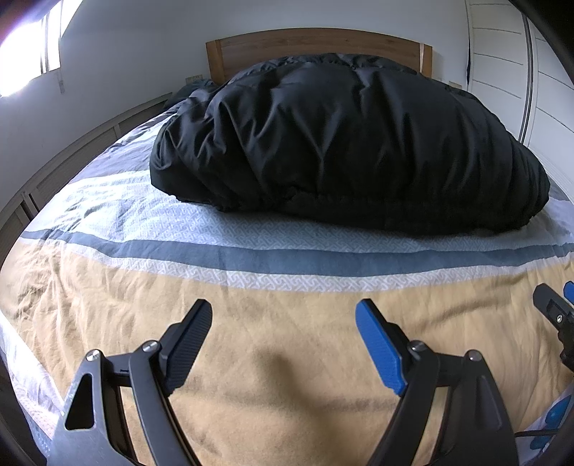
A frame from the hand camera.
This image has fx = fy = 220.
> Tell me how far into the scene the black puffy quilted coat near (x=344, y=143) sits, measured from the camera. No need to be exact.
15 centimeters.
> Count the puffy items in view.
There is one puffy item.
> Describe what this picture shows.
A large black puffy quilted item lies bundled on a bed with a beige, white and blue sheet, with dark gripper fingers in the foreground.
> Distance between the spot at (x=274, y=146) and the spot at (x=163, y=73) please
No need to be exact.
213 centimeters.
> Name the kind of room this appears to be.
A bedroom
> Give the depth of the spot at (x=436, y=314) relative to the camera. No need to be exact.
14 centimeters.
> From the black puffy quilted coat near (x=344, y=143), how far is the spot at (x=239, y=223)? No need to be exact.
13 centimeters.
